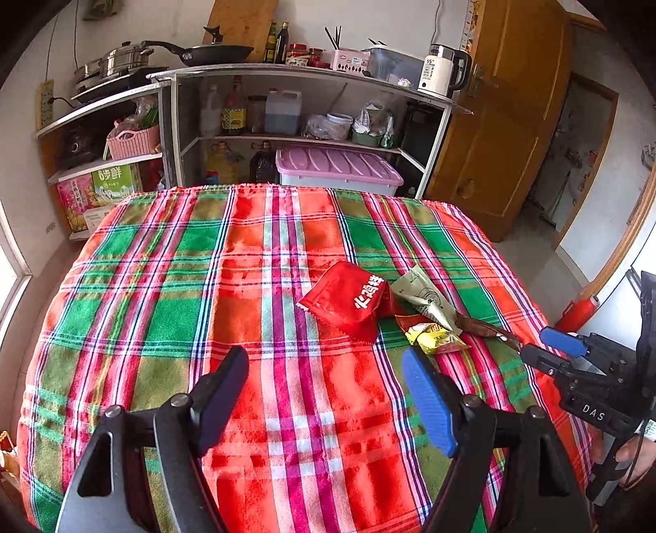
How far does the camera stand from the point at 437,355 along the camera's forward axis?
0.189 meters

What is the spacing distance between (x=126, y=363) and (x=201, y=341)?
64 millimetres

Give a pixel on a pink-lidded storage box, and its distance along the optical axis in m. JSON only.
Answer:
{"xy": [336, 168], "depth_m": 0.948}

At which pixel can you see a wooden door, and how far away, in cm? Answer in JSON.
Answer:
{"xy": [513, 123], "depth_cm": 82.5}

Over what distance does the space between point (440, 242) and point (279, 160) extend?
81.5 centimetres

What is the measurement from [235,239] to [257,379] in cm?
15.3

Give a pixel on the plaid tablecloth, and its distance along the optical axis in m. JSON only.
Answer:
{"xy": [172, 295], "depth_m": 0.188}

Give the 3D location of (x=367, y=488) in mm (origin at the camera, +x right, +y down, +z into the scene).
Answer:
(26, 124, 112)

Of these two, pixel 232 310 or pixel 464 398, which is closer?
pixel 464 398

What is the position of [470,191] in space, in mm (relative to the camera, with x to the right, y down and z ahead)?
(787, -490, 1135)

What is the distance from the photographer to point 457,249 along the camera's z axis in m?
0.307

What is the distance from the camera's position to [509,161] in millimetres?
1002

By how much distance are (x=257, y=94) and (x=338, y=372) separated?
1.202 metres

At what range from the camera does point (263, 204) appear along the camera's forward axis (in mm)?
297

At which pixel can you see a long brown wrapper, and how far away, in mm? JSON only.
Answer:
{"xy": [484, 328], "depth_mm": 202}

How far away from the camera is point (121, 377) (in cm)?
12.7

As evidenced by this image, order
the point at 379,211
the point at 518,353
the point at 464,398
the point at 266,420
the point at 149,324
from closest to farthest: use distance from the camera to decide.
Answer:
1. the point at 464,398
2. the point at 266,420
3. the point at 149,324
4. the point at 518,353
5. the point at 379,211

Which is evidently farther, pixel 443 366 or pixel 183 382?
pixel 443 366

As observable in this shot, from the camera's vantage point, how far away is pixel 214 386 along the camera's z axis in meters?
0.077

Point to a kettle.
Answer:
(441,74)

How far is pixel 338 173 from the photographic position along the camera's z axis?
0.911 meters

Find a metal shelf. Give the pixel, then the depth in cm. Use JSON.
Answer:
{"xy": [287, 74], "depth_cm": 66.6}

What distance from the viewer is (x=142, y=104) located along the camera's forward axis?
55.2 cm
